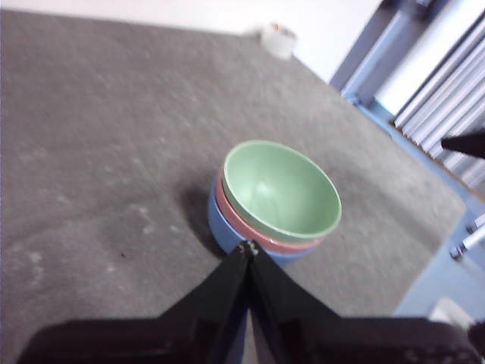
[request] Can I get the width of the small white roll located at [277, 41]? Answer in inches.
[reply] About 4.8 in across.
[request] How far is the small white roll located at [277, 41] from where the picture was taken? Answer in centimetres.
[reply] Close to 105.3 cm.
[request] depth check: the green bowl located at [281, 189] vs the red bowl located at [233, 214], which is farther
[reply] It would be the green bowl.
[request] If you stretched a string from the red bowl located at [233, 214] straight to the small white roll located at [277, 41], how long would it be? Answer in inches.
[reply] Approximately 33.2 in.
